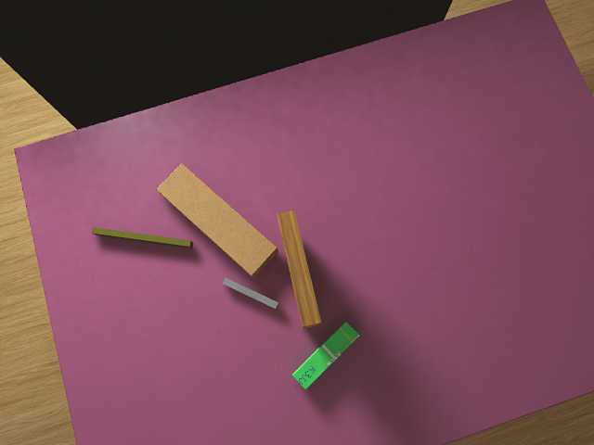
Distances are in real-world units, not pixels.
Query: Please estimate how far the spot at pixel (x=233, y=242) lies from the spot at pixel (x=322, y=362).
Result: 19.9cm
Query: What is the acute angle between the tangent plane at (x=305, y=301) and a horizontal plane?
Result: 0 deg
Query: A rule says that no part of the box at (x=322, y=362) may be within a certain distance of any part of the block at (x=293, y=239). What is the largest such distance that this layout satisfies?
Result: 2.2cm
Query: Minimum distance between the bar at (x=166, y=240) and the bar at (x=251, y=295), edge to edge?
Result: 6.6cm
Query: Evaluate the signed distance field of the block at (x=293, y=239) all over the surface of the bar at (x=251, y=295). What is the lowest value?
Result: 2.4cm
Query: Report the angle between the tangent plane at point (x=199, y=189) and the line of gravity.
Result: 90 deg
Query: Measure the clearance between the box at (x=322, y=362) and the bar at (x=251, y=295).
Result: 7.7cm
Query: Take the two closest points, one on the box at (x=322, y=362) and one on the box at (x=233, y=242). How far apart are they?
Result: 13.0cm
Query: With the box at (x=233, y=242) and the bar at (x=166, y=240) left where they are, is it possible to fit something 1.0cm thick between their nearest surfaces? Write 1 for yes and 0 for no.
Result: 1
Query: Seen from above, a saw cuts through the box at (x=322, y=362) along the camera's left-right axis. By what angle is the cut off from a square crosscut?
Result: 48 deg
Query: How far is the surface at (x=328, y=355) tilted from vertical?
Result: 90 deg
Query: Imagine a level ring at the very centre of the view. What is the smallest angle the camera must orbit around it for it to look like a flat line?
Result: 77 deg
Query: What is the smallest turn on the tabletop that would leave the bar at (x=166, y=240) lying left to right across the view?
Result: 8 deg
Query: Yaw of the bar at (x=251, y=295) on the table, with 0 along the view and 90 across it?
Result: 63 deg
